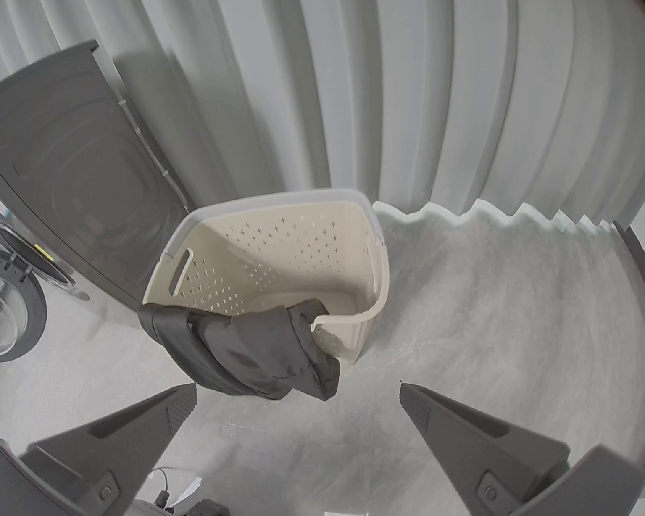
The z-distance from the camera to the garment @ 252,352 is 26 cm.
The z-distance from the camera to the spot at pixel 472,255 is 69 cm.
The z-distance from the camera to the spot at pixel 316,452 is 39 cm.
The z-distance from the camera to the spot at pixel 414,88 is 49 cm.
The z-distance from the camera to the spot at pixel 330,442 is 41 cm.
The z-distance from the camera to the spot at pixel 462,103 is 52 cm.
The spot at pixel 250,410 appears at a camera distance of 46 cm.
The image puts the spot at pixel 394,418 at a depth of 43 cm.
